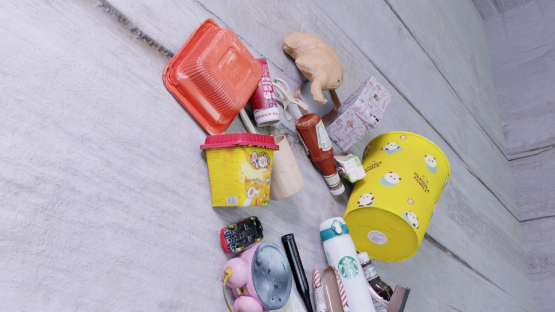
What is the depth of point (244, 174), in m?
0.865
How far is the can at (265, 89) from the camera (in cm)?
107.8
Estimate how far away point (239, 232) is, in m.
0.921
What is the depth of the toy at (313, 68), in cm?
121.1
